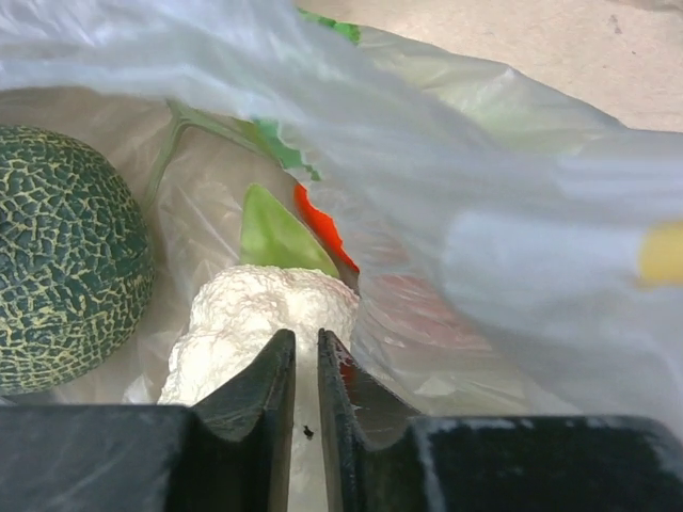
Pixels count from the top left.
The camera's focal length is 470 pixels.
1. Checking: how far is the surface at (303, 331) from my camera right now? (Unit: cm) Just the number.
16.2
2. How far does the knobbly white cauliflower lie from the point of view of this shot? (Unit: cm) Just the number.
16.5
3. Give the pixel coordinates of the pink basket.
no pink basket in this image
